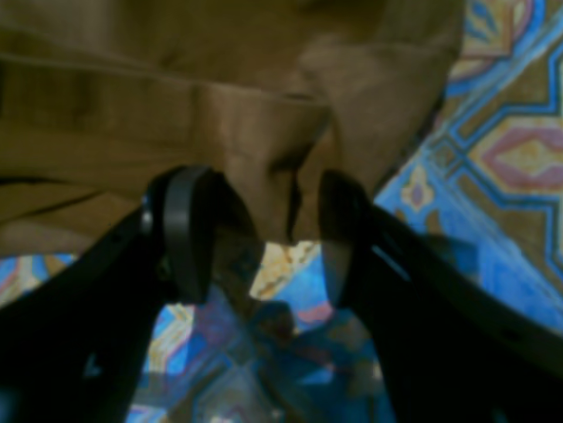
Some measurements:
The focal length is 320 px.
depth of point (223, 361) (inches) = 4.7
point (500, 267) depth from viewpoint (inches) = 4.6
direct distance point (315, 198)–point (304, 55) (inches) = 1.9
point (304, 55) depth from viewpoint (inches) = 4.4
